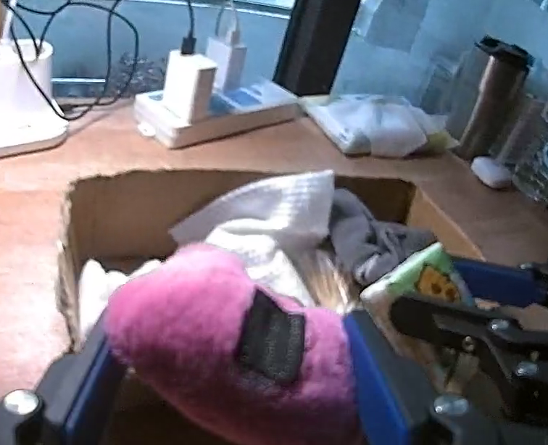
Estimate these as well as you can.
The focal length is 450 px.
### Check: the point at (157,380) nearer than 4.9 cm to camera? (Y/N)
N

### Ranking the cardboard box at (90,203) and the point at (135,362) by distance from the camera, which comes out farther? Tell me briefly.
The cardboard box at (90,203) is more distant.

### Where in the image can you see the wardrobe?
I can't see the wardrobe here.

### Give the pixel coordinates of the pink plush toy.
(227,356)

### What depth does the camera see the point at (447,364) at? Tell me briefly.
Roughly 17.7 cm.

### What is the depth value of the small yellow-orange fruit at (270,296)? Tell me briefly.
The camera can't see the small yellow-orange fruit from here.

